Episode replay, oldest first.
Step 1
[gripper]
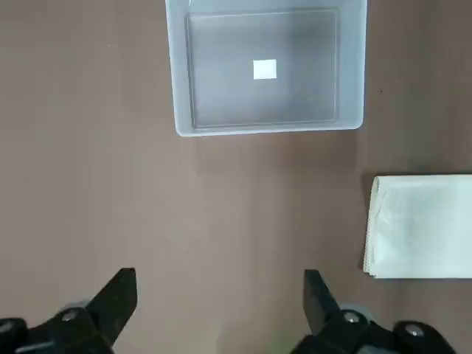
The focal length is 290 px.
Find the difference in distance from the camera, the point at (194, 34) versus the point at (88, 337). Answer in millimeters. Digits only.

478

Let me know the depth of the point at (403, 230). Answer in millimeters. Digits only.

609

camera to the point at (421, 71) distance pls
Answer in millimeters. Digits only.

563

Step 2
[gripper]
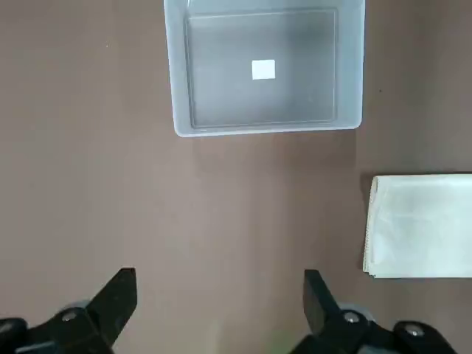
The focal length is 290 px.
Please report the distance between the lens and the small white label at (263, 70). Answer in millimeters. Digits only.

569

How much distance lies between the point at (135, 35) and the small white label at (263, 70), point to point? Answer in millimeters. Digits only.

261

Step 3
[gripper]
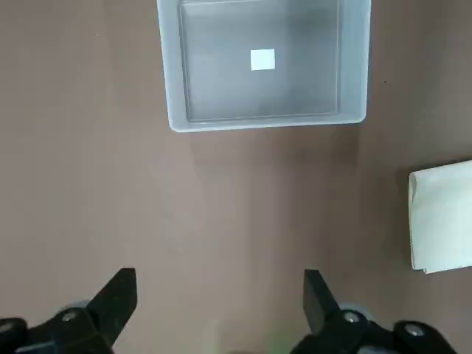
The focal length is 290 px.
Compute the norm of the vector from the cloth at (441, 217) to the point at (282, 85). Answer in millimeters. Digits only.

424

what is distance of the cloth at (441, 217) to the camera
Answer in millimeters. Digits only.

582

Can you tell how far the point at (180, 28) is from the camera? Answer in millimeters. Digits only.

528

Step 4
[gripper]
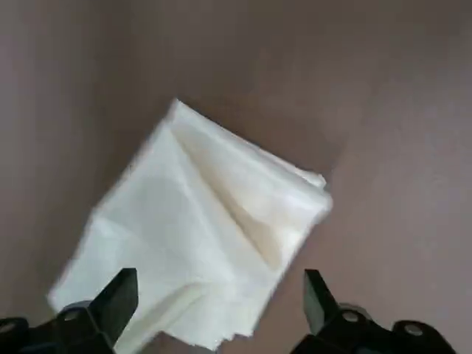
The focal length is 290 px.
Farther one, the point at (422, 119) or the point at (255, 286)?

point at (255, 286)

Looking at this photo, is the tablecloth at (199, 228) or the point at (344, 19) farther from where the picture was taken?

tablecloth at (199, 228)

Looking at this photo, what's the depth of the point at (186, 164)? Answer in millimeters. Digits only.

286

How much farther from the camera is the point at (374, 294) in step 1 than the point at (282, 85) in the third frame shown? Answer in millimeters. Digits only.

97

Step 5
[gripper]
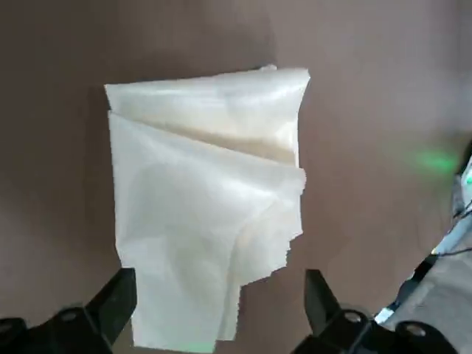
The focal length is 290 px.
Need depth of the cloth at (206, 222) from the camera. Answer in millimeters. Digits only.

239

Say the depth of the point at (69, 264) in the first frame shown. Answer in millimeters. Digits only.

646

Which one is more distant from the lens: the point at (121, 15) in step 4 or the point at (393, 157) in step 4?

point at (393, 157) in step 4

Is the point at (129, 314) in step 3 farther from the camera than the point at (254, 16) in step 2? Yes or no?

No.

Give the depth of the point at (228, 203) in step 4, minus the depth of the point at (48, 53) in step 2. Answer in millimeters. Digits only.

-265

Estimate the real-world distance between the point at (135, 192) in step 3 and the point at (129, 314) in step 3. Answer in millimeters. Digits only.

492

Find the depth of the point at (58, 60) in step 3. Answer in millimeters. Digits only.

541

